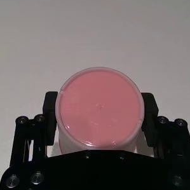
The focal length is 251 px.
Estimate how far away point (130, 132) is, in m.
0.15
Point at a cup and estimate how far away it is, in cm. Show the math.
Pixel: (99, 114)
Edges: (55, 110), (144, 110)
Size in pixels = 144 - 55 = 89 px
Physical size ≈ 5.5 cm
Depth = focal length × physical size / size in pixels = 251 × 5.5 / 89 = 15.5 cm
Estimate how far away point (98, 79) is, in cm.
16.6
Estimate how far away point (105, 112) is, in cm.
15.4
